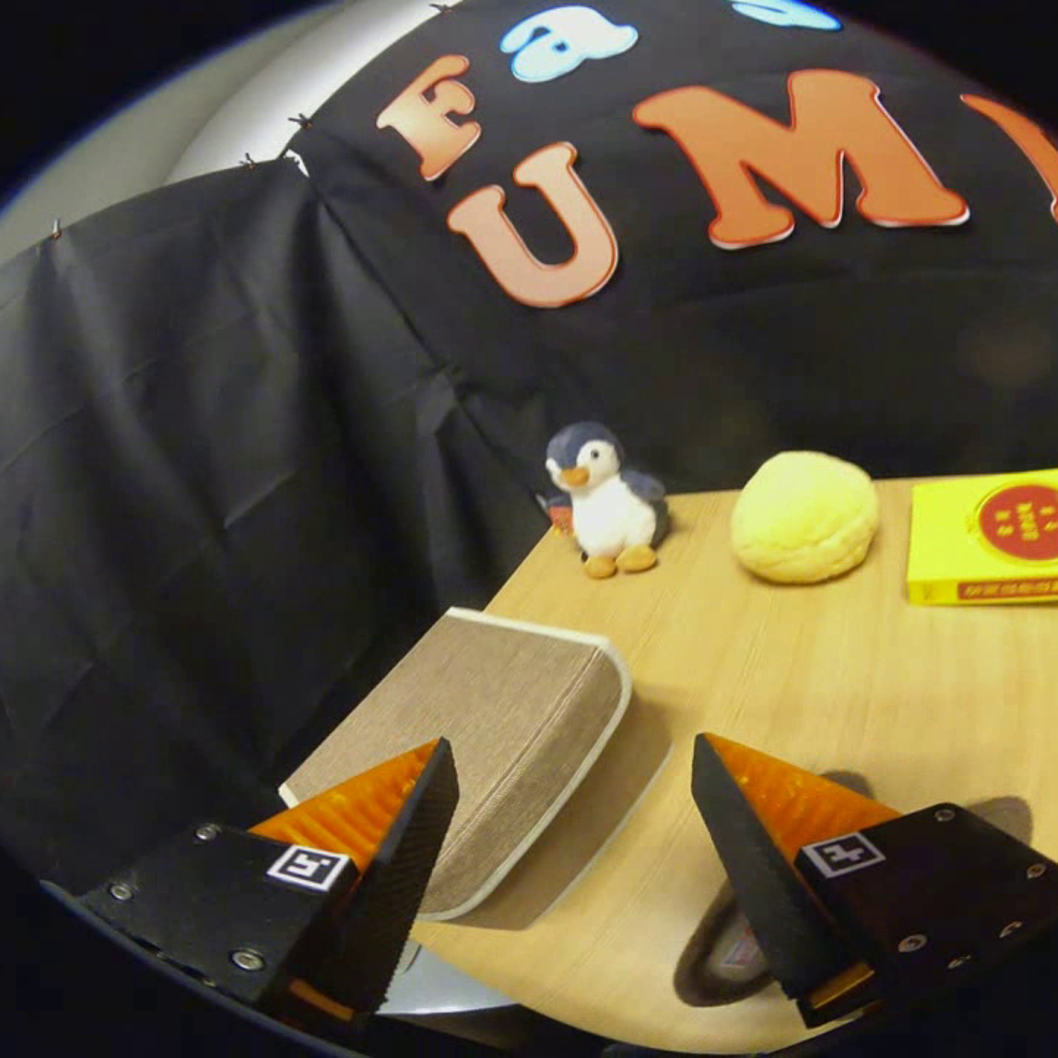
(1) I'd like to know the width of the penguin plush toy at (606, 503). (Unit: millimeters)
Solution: I'd say 124 mm.
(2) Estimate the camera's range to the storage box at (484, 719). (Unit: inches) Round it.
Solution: Close to 12 in.
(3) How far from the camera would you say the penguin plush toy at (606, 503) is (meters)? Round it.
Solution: The camera is 0.64 m from the penguin plush toy at (606, 503).
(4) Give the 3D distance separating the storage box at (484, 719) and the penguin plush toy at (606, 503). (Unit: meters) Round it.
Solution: I get 0.40 m.
